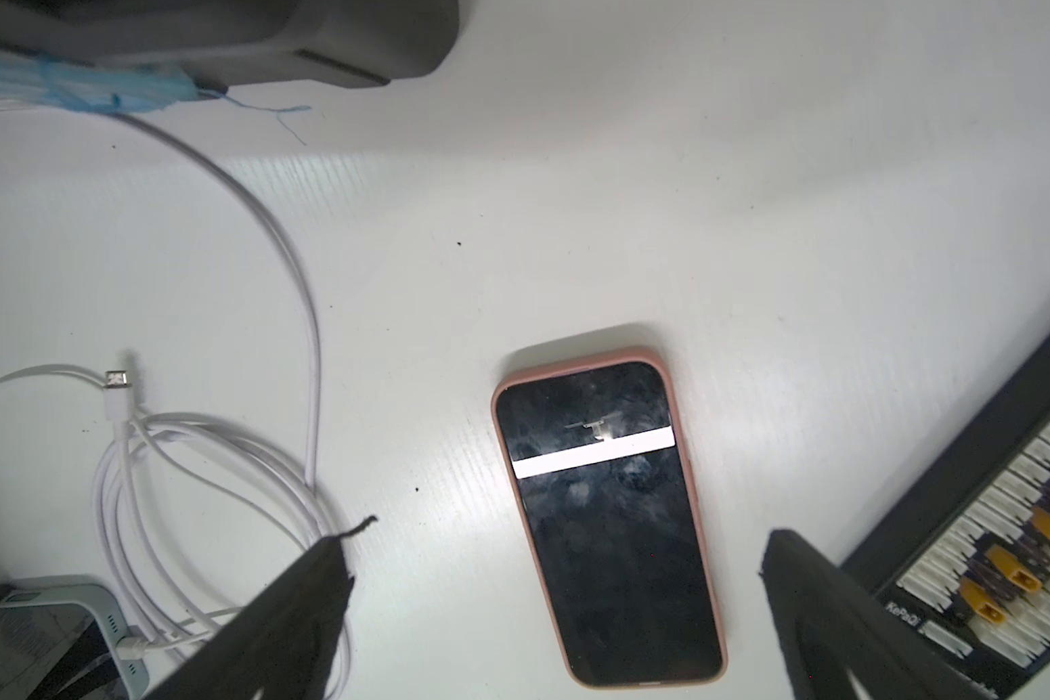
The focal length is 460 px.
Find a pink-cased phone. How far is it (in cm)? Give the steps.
Pixel: (613, 537)
Opposite edges: (529, 544), (698, 508)
Span in the image = √((698 - 529)² + (544 - 508)²) = 173 px
True span ≈ 7.5 cm
Depth = focal length × true span / span in the image = 460 × 7.5 / 173 = 19.9 cm
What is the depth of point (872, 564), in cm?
18.1
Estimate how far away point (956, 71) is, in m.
0.151
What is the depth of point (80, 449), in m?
0.241
